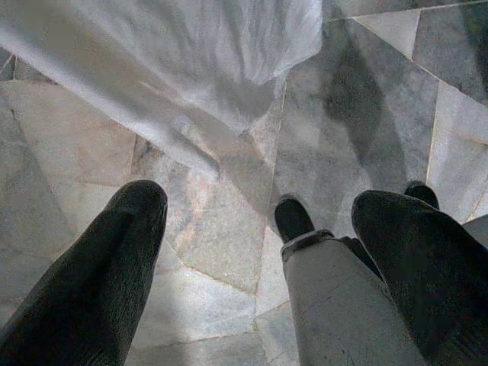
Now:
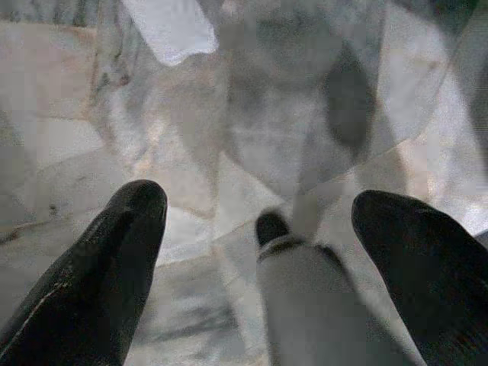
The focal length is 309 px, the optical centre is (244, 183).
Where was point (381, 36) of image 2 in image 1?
[433, 114]
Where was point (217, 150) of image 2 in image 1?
[263, 224]
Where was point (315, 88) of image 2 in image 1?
[364, 166]
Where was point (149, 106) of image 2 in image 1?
[194, 176]
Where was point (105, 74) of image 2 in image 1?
[148, 141]
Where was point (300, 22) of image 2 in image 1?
[351, 97]
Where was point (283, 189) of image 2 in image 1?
hidden
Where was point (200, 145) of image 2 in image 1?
[246, 218]
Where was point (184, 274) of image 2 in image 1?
[226, 349]
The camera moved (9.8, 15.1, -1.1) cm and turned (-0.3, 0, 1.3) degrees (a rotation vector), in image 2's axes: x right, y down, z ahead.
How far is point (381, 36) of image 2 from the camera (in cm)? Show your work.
Match in image 1: (433, 114)
Lens distortion: small
Without the rotation = (433, 114) rotated by (0.3, 0, -1.3) degrees = (432, 108)
Shift in y = 108 − 36 = 72 px
Pixels from centre = 108 − 183 = -75 px
Depth = (focal length × move down − pixels from centre × move ahead) ÷ shift = (309 × 15.1 − (-75) × (-1.1)) ÷ 72 = (4665.9 − 82.5) ÷ 72 = 4583.4 ÷ 72 = 63.7 cm
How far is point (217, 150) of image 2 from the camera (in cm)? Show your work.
Match in image 1: (263, 224)
Lens distortion: small
Without the rotation = (263, 224) rotated by (0.3, 0, -1.3) degrees = (264, 222)
Shift in y = 222 − 150 = 72 px
Pixels from centre = 222 − 183 = 39 px
Depth = (focal length × move down − pixels from centre × move ahead) ÷ shift = (309 × 15.1 − 39 × (-1.1)) ÷ 72 = (4665.9 − (-42.9)) ÷ 72 = 4708.8 ÷ 72 = 65.4 cm
